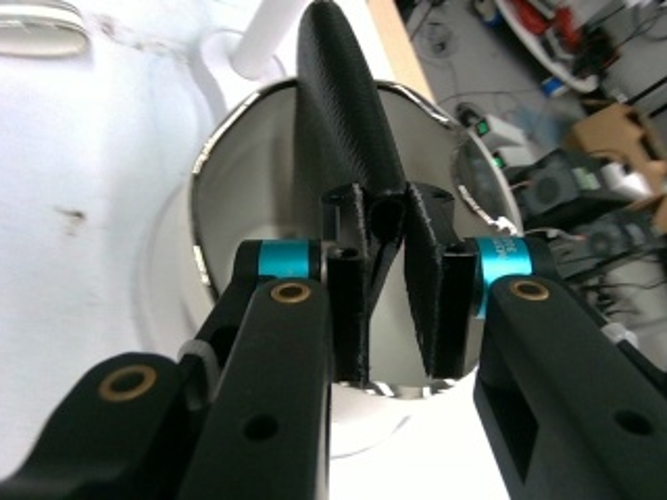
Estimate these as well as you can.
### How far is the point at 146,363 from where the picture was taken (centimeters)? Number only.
6.1

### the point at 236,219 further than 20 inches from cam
no

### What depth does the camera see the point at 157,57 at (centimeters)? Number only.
26.1

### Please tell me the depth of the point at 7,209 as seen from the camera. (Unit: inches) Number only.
7.3

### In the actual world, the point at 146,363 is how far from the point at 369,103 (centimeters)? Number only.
9.3

